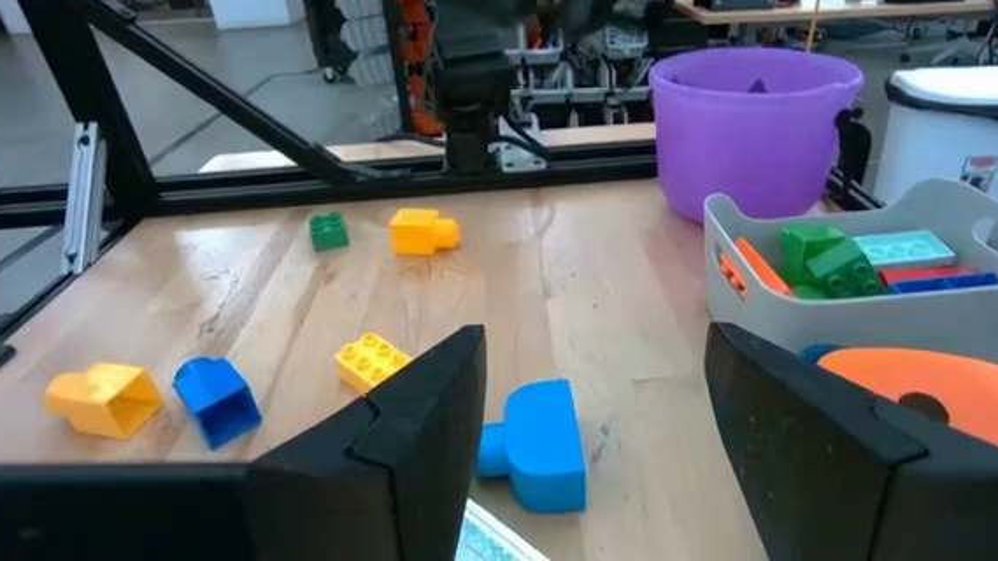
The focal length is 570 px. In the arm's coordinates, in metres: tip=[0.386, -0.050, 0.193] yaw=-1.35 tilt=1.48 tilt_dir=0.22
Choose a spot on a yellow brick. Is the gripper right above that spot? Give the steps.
Yellow brick: at (367, 358)
Going straight down, the gripper lands: below the image
Error right in the image ~ -0.128 m
Error up in the image ~ 0.204 m
Image right, in the arm's axes = (cos(yaw), sin(yaw)) = (cos(-1.35), sin(-1.35)) = (0.219, -0.976)
Image up, in the arm's axes = (-sin(yaw), cos(yaw)) = (0.976, 0.219)
Move = error right * image right + error up * image up = -0.128 * (0.219, -0.976) + 0.204 * (0.976, 0.219) = (0.171, 0.170) m
New position = tip + move = (0.386, -0.050) + (0.171, 0.170) = (0.557, 0.120) m
Length of the move = sqrt(0.171**2 + 0.170**2) = 0.241 m
Lined up (within 0.02 m)? 0.241 >= 0.02, so no
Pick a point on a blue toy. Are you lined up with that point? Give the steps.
Blue toy: at (530, 449)
Going straight down, the gripper lands: below the image
Error right in the image ~ -0.023 m
Error up in the image ~ 0.122 m
Image right, in the arm's axes = (cos(yaw), sin(yaw)) = (cos(-1.35), sin(-1.35)) = (0.219, -0.976)
Image up, in the arm's axes = (-sin(yaw), cos(yaw)) = (0.976, 0.219)
Move = error right * image right + error up * image up = -0.023 * (0.219, -0.976) + 0.122 * (0.976, 0.219) = (0.114, 0.049) m
New position = tip + move = (0.386, -0.050) + (0.114, 0.049) = (0.500, -0.001) m
Length of the move = sqrt(0.114**2 + 0.049**2) = 0.124 m
Lined up (within 0.02 m)? 0.124 >= 0.02, so no
